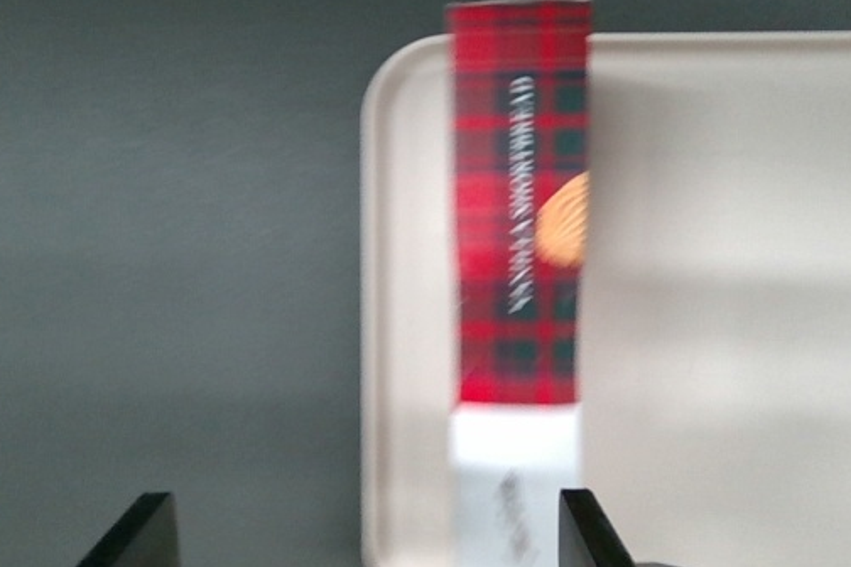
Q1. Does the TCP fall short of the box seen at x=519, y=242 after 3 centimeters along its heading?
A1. yes

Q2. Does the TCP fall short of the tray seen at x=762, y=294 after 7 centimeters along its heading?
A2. yes

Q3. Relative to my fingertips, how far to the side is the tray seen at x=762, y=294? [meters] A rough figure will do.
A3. About 0.17 meters to the right.

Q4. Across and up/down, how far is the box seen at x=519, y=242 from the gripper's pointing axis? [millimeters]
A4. You'd move 48 millimeters to the right and 57 millimeters up.

